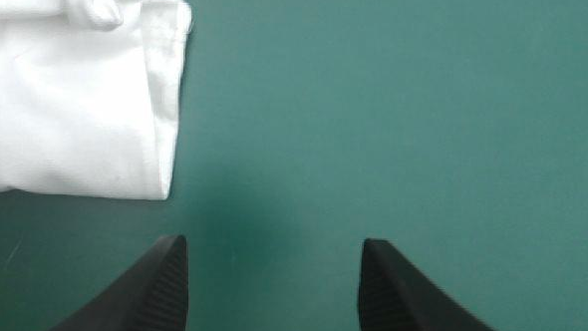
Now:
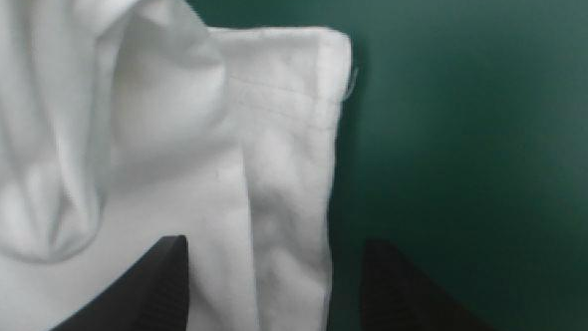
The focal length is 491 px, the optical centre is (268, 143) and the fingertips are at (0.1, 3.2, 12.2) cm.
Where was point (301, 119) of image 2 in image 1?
[168, 39]
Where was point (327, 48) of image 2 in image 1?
[181, 7]
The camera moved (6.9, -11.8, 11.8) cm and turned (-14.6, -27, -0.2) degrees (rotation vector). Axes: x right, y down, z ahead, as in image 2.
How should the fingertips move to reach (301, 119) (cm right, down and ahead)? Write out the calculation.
Same point in image 1: (168, 39)
Lens distortion: small
Without the rotation = (168, 39) rotated by (14.6, 27, 0.2) degrees = (408, -108)
Disparity in y = -108 - 119 = -227 px
Pixels from centre = -108 - 143 = -251 px
Depth = (focal length × move down - pixels from centre × move ahead) / disparity = (491 × (-11.8) - (-251) × 11.8) / (-227) = (-5793.8 - (-2961.8)) / (-227) = -2832 / (-227) = 12.5 cm
Right of the camera = (x - centre x) × depth / focal length = (301 - 268) × 12.5 / 491 = 0.8 cm
Down from the camera = (y - centre y) × depth / focal length = (119 - 143) × 12.5 / 491 = -0.6 cm
From the fingertips = (right, down, depth) - fingertips = (0.8, -0.6, 12.5) - (0.1, 3.2, 12.2) = (0.7, -3.8, 0.3) cm
Between the fingers? no
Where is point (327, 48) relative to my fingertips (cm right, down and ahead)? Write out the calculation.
Same point in image 1: (181, 7)
Lens distortion: small
Without the rotation = (181, 7) rotated by (14.6, 27, 0.2) degrees = (424, -150)
Disparity in y = -150 - 48 = -198 px
Pixels from centre = -150 - 143 = -293 px
Depth = (focal length × move down - pixels from centre × move ahead) / disparity = (491 × (-11.8) - (-293) × 11.8) / (-198) = (-5793.8 - (-3457.4)) / (-198) = -2336.4 / (-198) = 11.8 cm
Right of the camera = (x - centre x) × depth / focal length = (327 - 268) × 11.8 / 491 = 1.4 cm
Down from the camera = (y - centre y) × depth / focal length = (48 - 143) × 11.8 / 491 = -2.3 cm
From the fingertips = (right, down, depth) - fingertips = (1.4, -2.3, 11.8) - (0.1, 3.2, 12.2) = (1.3, -5.5, -0.4) cm
Between the fingers? no
